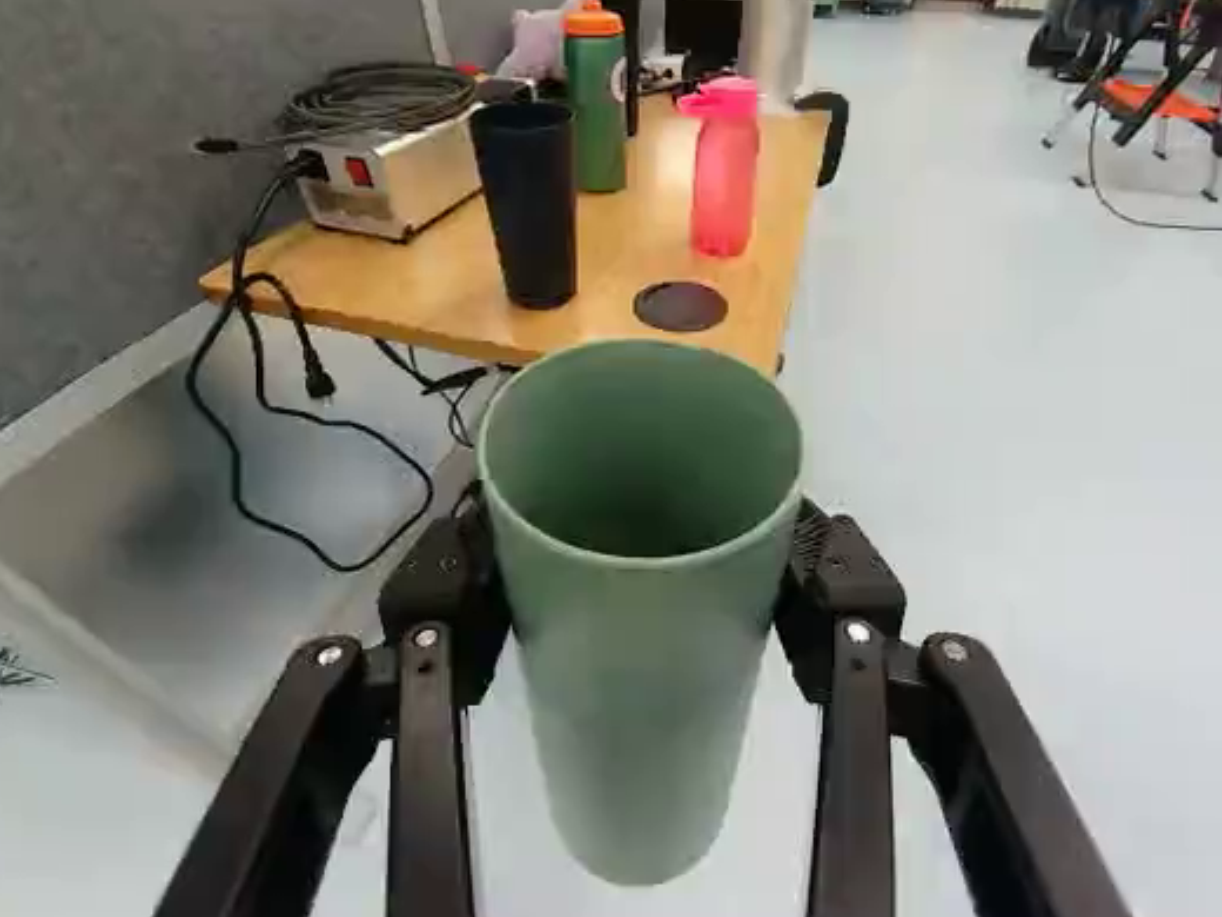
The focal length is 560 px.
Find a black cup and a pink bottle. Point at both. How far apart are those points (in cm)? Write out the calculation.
Black cup: at (527, 203), depth ≈ 47.1 cm
Pink bottle: at (724, 182), depth ≈ 58.7 cm
Difference across the image ≈ 19.1 cm
Depth difference = 58.7 − 47.1 = 11.6 cm
Total distance = √(difference across the image² + depth difference²) = √(19.1² + 11.6²) = 22.3 cm
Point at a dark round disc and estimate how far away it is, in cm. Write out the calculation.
Position in the image: (677, 306)
Edges: (633, 306), (727, 306)
Span in pixels = 727 − 633 = 94 px
Physical span ≈ 9.2 cm
Depth = focal length × physical span / span in pixels = 560 × 9.2 / 94 = 54.8 cm
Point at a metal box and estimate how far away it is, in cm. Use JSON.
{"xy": [395, 182], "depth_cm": 61.0}
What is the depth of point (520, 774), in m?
0.832
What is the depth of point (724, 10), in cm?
140.9
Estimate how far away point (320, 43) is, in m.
0.718
